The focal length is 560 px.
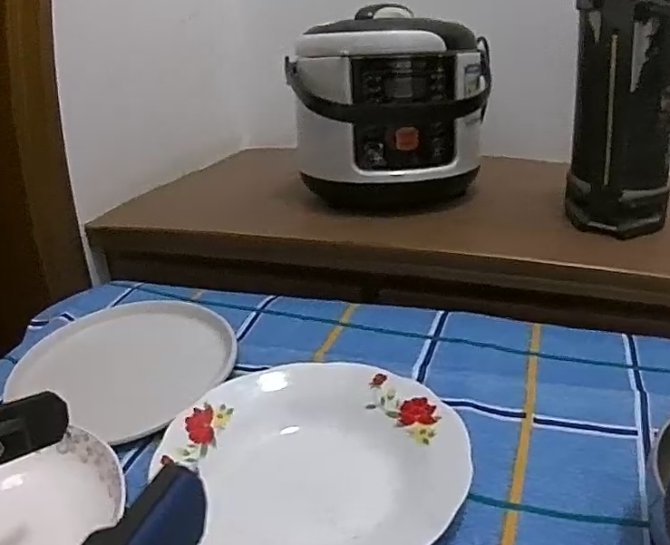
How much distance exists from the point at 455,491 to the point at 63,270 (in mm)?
534

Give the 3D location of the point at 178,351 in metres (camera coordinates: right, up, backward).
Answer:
(-0.131, -0.063, -0.445)

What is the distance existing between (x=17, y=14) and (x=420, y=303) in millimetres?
528

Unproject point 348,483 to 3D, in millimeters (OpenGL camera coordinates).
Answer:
(5, -119, -299)

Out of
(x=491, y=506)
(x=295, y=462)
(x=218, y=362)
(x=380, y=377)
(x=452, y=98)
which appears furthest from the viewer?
(x=452, y=98)

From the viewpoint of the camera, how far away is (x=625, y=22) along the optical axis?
40.8 cm

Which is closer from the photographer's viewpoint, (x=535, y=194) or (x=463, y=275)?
(x=463, y=275)

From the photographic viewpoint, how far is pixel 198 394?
39.1 centimetres

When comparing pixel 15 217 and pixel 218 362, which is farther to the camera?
pixel 15 217

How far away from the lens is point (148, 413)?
1.221 feet

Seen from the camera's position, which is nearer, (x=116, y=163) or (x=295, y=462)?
(x=295, y=462)

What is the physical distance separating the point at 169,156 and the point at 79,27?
0.839ft

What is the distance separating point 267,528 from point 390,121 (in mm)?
394

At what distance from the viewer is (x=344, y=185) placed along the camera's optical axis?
57.3cm

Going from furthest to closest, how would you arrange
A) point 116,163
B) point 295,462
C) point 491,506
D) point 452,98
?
1. point 116,163
2. point 452,98
3. point 295,462
4. point 491,506

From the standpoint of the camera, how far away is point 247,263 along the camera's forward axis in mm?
573

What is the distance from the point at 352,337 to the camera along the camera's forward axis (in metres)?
0.442

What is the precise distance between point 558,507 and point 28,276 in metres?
0.611

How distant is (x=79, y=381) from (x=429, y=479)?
296 millimetres

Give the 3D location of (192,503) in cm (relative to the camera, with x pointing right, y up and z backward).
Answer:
(-3.0, -4.5, -10.1)

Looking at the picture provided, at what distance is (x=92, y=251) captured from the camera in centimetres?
65.2

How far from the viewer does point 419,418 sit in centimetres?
31.9

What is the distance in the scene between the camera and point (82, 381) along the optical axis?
0.415 metres
